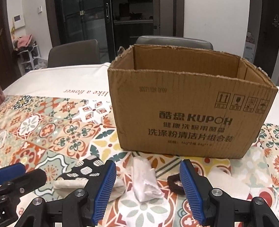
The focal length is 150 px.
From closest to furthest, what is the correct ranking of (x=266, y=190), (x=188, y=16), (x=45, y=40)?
(x=266, y=190), (x=188, y=16), (x=45, y=40)

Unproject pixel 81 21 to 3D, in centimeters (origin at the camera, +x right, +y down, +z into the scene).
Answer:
(-67.3, -106.7, 142.0)

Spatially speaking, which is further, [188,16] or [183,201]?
[188,16]

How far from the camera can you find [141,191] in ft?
0.62

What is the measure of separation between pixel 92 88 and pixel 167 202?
41.0 centimetres

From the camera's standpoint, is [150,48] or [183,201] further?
[150,48]

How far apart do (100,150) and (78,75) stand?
0.44m

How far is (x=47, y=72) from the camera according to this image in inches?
28.07

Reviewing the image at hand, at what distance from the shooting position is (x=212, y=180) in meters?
0.20

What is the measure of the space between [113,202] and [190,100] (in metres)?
0.18

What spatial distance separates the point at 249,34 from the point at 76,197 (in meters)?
4.05

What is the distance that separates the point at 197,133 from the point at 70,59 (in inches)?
30.70

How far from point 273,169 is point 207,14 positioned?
1302mm

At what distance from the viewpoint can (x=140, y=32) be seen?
3.03m

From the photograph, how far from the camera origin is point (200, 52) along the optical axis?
266mm

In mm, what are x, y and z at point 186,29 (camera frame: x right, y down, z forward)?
(403, -751, 1154)

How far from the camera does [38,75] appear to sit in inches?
27.60

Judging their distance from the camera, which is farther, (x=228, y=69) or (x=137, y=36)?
(x=137, y=36)

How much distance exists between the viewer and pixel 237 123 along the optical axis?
0.588ft

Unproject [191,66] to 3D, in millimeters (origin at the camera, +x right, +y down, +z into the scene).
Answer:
(103, -97, 287)

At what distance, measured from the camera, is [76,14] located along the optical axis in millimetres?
1382

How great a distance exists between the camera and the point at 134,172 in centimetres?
21.8

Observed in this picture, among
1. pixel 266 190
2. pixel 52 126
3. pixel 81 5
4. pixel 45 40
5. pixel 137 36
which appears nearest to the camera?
pixel 266 190
